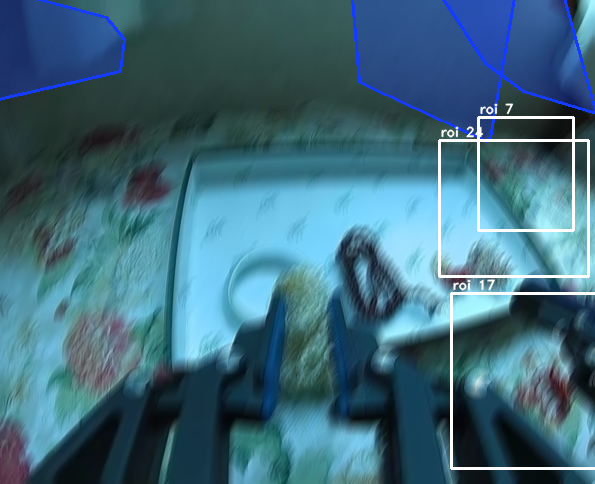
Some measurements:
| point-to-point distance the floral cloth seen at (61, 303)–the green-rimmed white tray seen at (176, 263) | 12.6cm |
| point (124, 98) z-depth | 40.0cm |
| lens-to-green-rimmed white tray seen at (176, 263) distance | 20.7cm |
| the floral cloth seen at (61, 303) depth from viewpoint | 20.3cm |
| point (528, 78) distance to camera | 47.3cm |
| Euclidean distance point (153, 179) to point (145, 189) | 2.3cm |
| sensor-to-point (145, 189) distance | 31.7cm |
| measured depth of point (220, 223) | 27.1cm |
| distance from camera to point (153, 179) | 33.4cm |
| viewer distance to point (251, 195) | 29.8cm |
